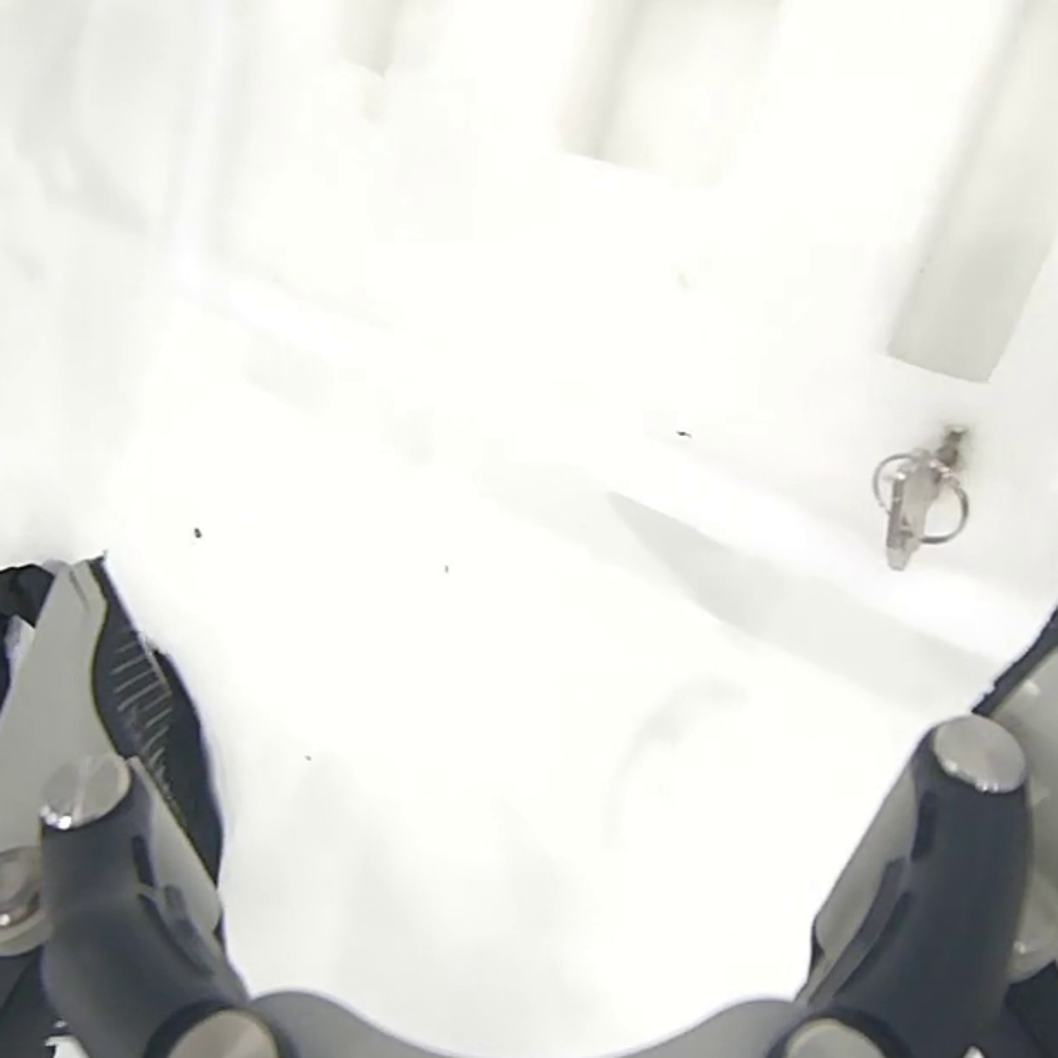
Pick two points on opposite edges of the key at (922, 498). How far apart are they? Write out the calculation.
Actual span: about 1.8 cm
Endpoints: (877, 500), (967, 498)
Span in pixels = sqrt((967 - 877)^2 + (500 - 498)^2) = 90 px
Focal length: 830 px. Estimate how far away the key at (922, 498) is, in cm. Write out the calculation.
Depth = focal length * actual span / span in pixels = 830 * 1.8 / 90 = 16.6 cm
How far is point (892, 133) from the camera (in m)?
0.17
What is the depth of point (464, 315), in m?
0.23
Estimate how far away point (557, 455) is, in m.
0.26
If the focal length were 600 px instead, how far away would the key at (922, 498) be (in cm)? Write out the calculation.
Depth = focal length * actual span / span in pixels = 600 * 1.8 / 90 = 12.0 cm
